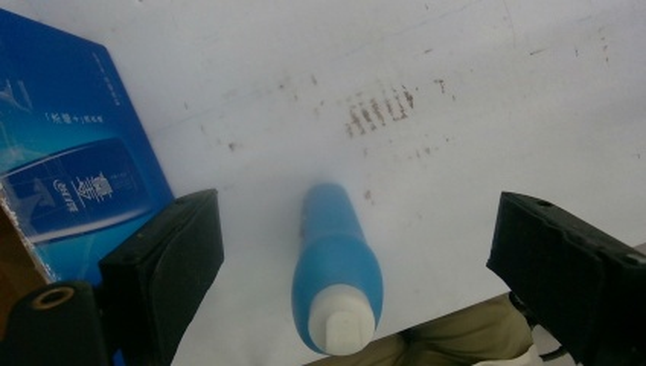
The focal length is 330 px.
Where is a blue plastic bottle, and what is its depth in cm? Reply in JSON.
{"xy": [337, 290], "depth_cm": 16.3}
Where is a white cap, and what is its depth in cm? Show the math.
Position in the image: (342, 316)
Edge pixels: (310, 319), (374, 319)
Size in pixels = 374 - 310 = 64 px
True size ≈ 3.1 cm
Distance from the camera = focal length * true size / size in pixels = 330 * 3.1 / 64 = 16.0 cm
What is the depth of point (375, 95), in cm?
32.4
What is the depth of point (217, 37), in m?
0.310
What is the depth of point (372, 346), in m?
0.542
